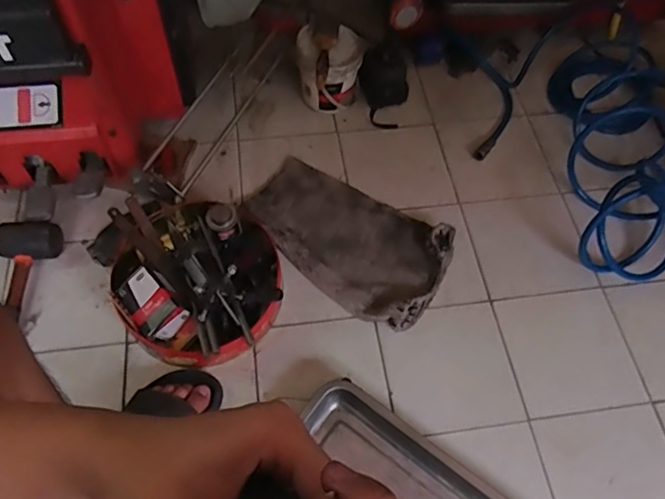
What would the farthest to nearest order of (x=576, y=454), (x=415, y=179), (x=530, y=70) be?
(x=530, y=70)
(x=415, y=179)
(x=576, y=454)

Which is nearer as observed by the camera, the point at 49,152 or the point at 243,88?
the point at 49,152

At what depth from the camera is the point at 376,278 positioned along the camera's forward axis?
91.4cm

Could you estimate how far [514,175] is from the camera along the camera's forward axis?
1045 millimetres

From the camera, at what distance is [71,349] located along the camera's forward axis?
2.743 ft

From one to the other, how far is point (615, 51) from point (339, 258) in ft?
2.550

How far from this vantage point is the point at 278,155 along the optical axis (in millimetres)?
1059

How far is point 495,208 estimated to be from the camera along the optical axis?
3.306 feet

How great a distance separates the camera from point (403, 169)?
1042 millimetres

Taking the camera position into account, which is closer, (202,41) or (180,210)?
(180,210)

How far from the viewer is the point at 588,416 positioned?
2.696 ft

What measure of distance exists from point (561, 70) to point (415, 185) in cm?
46.2

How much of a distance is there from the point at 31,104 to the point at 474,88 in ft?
2.798

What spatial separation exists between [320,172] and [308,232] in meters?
0.129

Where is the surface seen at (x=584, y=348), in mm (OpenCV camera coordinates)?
(406, 160, 884)

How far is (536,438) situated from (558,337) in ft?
0.575

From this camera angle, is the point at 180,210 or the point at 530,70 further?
the point at 530,70

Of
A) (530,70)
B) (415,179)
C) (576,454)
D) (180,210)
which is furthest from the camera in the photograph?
(530,70)

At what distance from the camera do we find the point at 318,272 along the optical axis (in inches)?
35.97

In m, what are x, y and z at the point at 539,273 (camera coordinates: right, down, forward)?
(0.359, 0.042, 0.951)

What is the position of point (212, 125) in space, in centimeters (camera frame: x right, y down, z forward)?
(-23.7, -24.5, 107.6)

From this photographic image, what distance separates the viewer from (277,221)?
3.158ft

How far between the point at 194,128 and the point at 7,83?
362 mm
